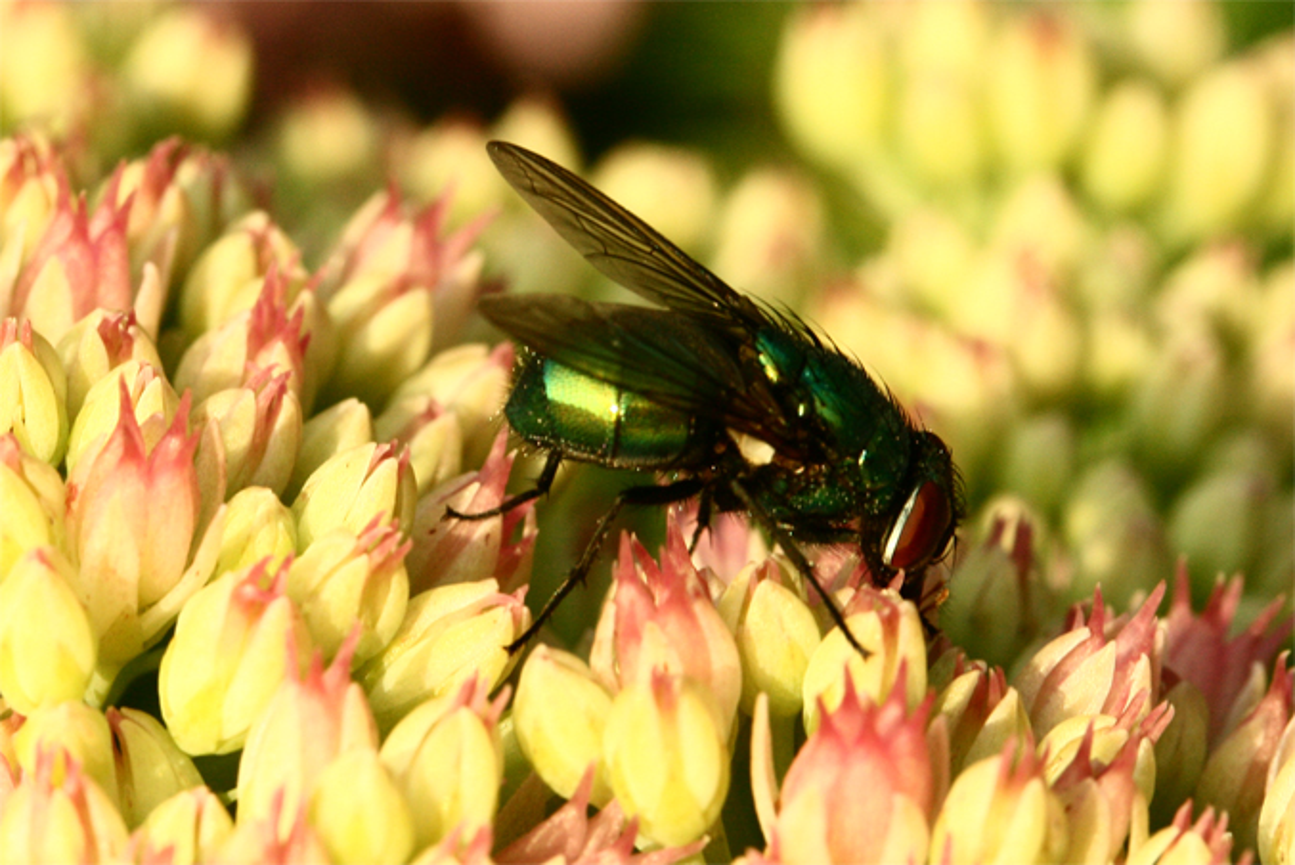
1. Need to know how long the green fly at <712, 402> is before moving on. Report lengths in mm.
approximately 11 mm
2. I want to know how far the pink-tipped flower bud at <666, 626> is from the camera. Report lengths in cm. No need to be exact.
approximately 4 cm
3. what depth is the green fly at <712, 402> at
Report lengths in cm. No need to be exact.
approximately 5 cm
